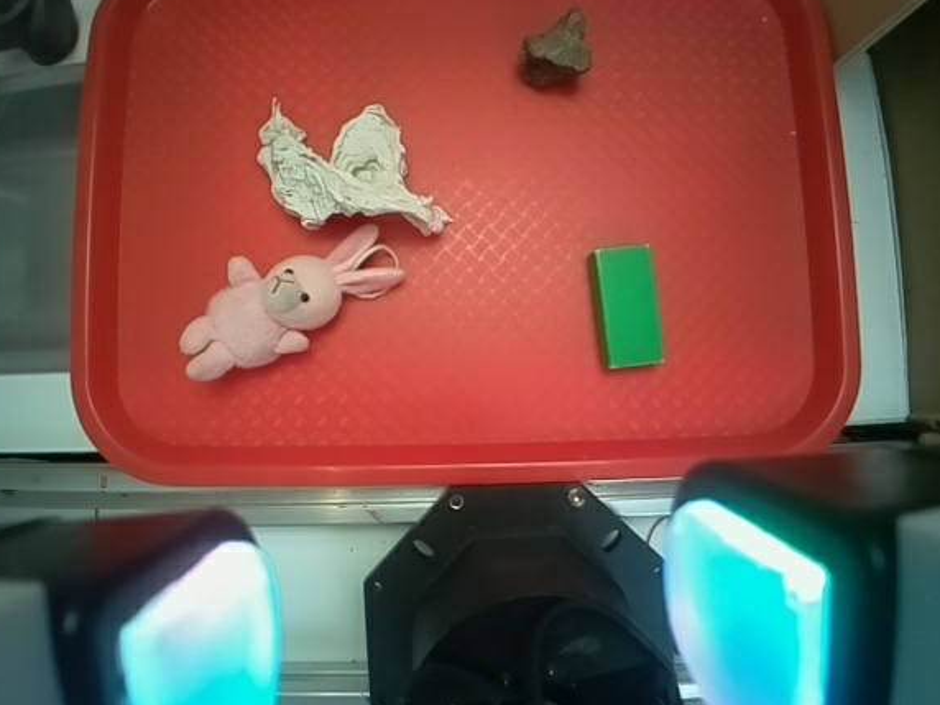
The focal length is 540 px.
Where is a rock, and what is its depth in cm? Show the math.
Location: (559, 50)
Edge pixels: (521, 55), (586, 44)
Apparent size = √((586 - 521)² + (55 - 44)²) = 66 px
Actual size ≈ 3.3 cm
Distance from the camera = focal length × actual size / apparent size = 540 × 3.3 / 66 = 27.0 cm
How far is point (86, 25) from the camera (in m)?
0.296
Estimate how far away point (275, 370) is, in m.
0.283
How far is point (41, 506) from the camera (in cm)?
28.2
